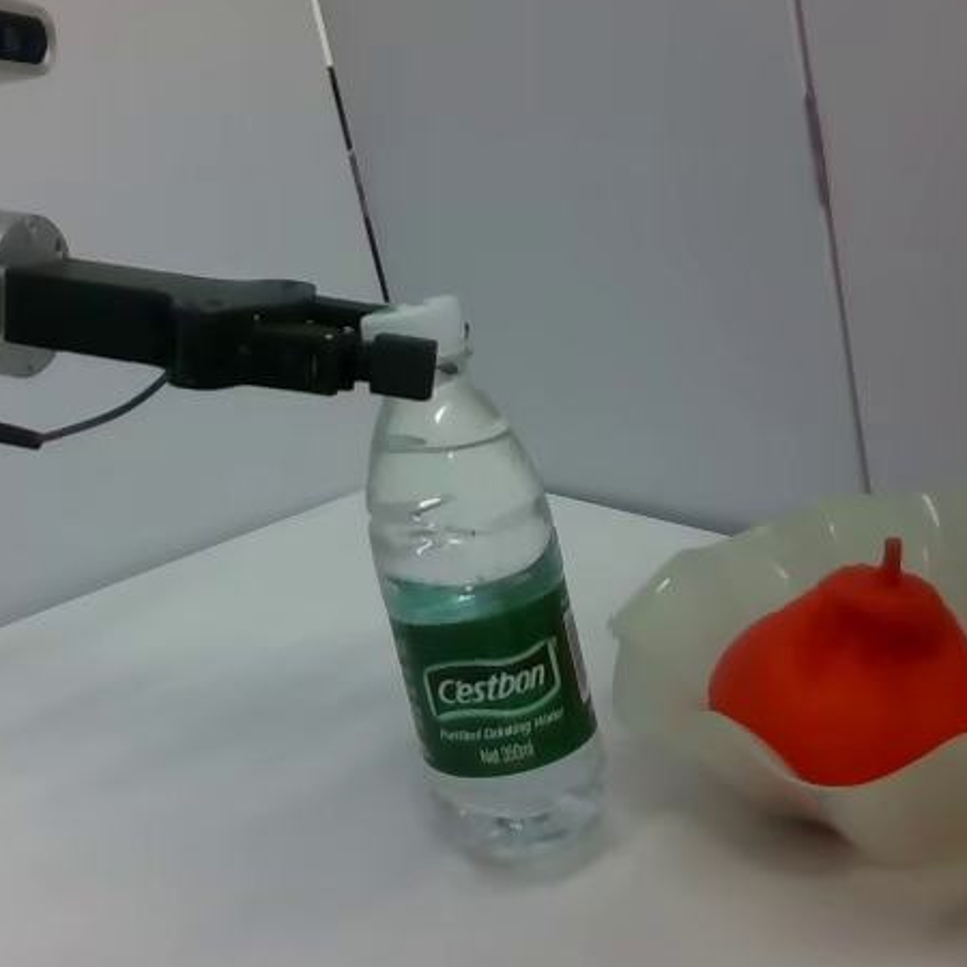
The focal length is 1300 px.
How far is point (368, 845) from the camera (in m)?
0.476
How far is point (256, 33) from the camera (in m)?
0.862
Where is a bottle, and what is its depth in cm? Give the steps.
Location: (463, 540)
Endpoints: (406, 308), (542, 859)
Apparent span = √((542 − 406)² + (859 − 308)²) = 568 px
Actual span ≈ 19.1 cm
Depth = focal length × actual span / apparent span = 1300 × 19.1 / 568 = 43.7 cm
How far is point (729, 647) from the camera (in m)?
0.447
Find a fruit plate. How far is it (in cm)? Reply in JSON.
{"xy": [955, 804], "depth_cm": 35.6}
